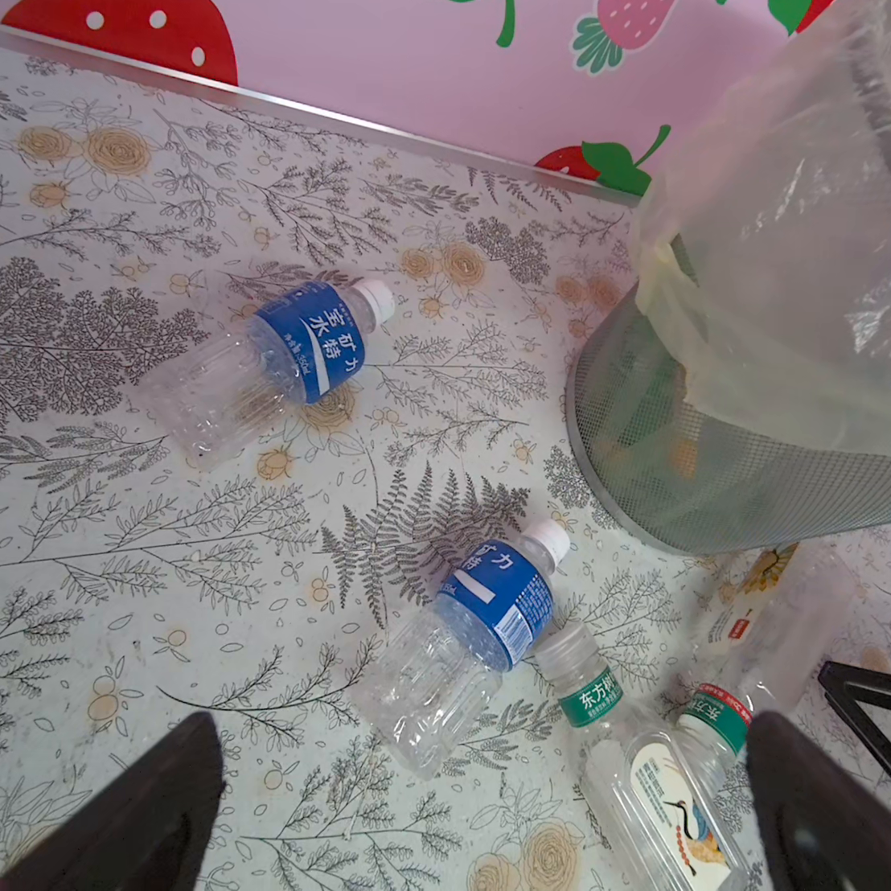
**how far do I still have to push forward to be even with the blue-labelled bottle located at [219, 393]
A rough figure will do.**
26 centimetres.

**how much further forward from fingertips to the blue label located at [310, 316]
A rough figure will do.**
26 centimetres.

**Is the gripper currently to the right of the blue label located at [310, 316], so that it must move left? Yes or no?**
Yes.

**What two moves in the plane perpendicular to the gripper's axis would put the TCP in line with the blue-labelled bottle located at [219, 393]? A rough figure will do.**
Left 17 centimetres / down 5 centimetres.

